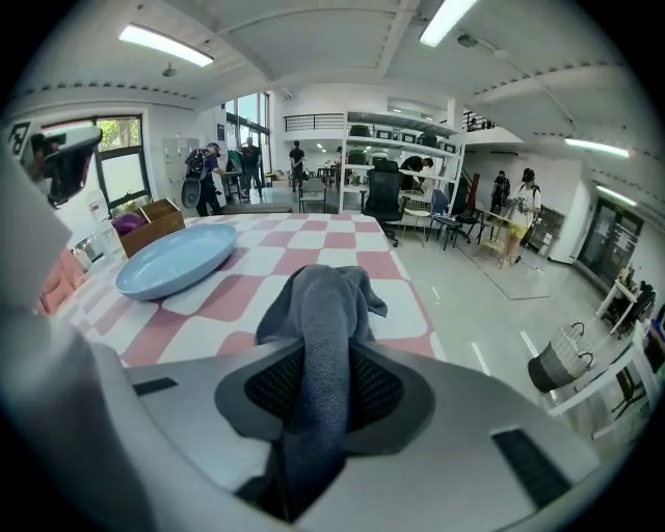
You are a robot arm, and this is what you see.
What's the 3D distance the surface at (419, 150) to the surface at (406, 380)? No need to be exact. About 309 centimetres
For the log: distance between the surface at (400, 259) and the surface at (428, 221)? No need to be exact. About 108 centimetres
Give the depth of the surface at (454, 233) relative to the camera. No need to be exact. About 252 centimetres
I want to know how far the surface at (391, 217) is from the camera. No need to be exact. About 185 centimetres
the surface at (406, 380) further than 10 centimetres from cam Nope
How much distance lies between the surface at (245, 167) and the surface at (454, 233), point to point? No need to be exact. About 574 centimetres
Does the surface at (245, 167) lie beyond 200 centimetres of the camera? Yep
